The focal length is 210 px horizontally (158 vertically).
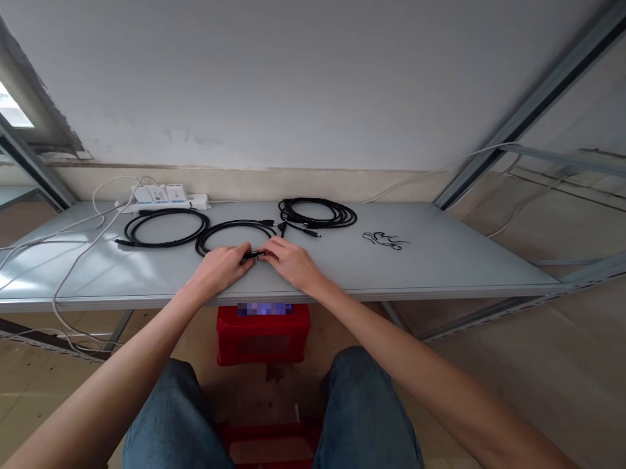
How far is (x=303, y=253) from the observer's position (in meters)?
0.343

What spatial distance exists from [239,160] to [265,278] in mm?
439

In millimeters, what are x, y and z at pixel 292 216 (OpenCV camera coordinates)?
(-55, -63, 528)

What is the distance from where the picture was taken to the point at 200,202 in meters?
0.506

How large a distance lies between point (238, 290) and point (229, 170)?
1.384 feet

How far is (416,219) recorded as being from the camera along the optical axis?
0.661 meters

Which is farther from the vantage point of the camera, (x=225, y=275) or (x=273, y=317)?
(x=273, y=317)

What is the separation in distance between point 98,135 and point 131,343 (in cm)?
59.1

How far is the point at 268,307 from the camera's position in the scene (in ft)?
1.932

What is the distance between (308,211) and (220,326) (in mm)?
513

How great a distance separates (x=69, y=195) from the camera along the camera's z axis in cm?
42.8

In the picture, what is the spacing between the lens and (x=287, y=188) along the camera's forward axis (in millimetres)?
586

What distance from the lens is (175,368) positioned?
0.405 meters

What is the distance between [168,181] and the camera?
497 mm

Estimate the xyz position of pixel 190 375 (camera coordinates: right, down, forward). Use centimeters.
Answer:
(-27.3, 42.3, 41.8)

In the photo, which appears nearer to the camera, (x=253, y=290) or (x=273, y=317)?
(x=253, y=290)

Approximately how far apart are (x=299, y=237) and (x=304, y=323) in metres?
0.391

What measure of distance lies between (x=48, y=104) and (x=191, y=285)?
58.4cm

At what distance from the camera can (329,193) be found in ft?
2.071

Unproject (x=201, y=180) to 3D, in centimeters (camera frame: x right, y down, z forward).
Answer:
(-30.9, -20.3, 52.3)
